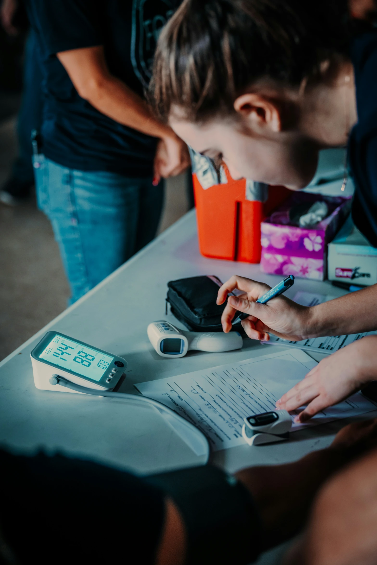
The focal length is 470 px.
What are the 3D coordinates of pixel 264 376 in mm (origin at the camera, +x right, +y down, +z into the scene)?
(134, 166, 821)

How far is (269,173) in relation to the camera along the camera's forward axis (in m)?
0.73

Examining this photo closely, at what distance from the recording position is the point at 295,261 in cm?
112

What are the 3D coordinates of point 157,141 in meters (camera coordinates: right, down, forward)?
(-0.09, -0.42, 1.37)

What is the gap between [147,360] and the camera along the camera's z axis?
0.87m

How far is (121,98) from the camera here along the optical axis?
1.21 m

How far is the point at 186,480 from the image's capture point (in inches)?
22.4

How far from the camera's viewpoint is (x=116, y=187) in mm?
1333

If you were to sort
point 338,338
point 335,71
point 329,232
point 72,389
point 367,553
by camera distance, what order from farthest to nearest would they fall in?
point 329,232 > point 338,338 > point 72,389 > point 335,71 > point 367,553

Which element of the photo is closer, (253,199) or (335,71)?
(335,71)

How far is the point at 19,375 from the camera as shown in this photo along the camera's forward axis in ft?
2.74

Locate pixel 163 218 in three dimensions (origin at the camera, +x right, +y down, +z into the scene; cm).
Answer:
(-18, -47, 343)

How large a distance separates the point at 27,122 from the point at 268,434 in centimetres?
282

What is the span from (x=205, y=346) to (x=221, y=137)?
38 cm

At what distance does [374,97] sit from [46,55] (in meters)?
0.87

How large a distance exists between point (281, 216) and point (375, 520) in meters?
0.77

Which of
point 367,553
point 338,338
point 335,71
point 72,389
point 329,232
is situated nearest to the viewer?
point 367,553

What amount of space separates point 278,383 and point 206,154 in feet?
1.34

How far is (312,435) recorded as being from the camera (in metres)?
0.70

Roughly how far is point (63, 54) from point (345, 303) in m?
0.88

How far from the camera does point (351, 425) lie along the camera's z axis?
27.5 inches

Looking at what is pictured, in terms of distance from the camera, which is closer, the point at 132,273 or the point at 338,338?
the point at 338,338
